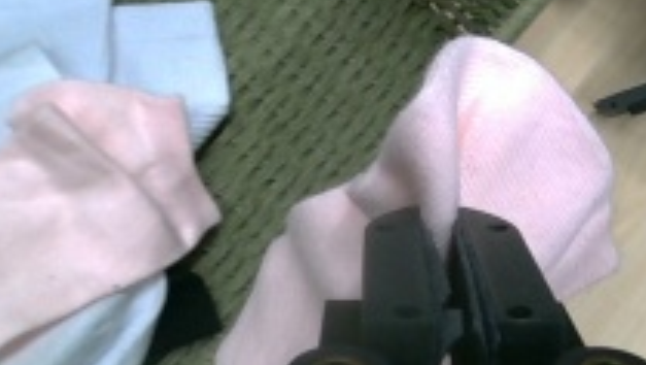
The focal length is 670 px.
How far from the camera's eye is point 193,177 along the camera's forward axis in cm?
31.5

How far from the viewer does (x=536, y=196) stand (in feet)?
0.467

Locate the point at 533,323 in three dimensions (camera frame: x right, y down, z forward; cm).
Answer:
(2.5, 1.7, 7.7)

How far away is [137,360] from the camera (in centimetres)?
28.7

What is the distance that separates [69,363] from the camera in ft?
0.884

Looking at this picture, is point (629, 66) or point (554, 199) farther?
point (629, 66)

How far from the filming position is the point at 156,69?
13.44 inches

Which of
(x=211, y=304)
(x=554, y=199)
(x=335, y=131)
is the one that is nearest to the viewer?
(x=554, y=199)

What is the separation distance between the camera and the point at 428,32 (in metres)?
0.389

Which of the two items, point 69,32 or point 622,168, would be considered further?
point 622,168

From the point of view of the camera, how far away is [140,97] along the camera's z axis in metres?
0.310

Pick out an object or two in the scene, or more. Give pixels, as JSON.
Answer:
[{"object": "pink sock", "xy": [489, 156]}]

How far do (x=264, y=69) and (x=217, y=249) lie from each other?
99mm

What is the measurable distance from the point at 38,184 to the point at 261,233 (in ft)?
0.339

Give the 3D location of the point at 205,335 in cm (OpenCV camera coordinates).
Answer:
(-5.4, 7.1, 31.2)

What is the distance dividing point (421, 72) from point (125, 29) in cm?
15.8

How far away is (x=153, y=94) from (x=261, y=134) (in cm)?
6.2

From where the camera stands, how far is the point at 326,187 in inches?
13.73
